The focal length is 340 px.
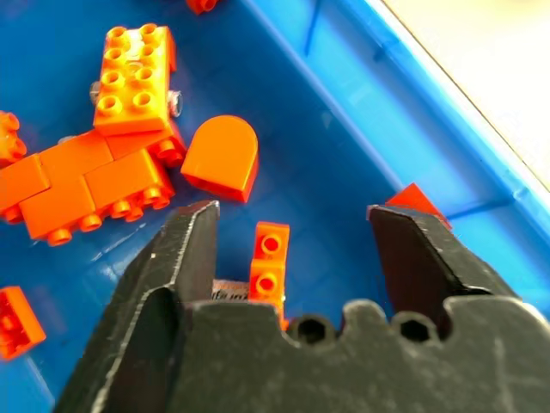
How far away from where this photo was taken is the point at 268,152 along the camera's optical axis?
17.6cm

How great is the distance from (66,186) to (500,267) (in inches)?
7.95

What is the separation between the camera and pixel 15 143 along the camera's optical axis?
0.546 feet

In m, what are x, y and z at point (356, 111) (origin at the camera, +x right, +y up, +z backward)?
(0.044, 0.049, -0.173)

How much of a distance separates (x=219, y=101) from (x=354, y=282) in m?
0.117

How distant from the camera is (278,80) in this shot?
185 millimetres

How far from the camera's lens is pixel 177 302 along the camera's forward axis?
6.3 centimetres

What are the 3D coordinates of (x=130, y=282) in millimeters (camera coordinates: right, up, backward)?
(-26, -14, -63)

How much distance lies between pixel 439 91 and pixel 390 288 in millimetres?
79

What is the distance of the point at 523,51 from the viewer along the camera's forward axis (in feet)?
0.657

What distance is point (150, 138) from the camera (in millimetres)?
153

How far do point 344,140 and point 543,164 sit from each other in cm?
11.4

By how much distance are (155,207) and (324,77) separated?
4.33 inches

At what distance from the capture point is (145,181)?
0.487 feet

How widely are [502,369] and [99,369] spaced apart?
0.063m

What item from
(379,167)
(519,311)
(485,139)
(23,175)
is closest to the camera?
(519,311)

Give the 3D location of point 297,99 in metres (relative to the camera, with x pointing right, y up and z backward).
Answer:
(0.015, 0.058, -0.183)

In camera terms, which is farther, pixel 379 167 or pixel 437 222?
pixel 379 167

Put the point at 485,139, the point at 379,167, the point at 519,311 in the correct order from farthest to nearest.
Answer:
the point at 379,167, the point at 485,139, the point at 519,311

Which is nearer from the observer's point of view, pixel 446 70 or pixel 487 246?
pixel 487 246

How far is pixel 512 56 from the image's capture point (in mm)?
200

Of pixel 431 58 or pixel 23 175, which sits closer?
pixel 23 175

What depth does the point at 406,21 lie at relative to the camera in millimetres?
201
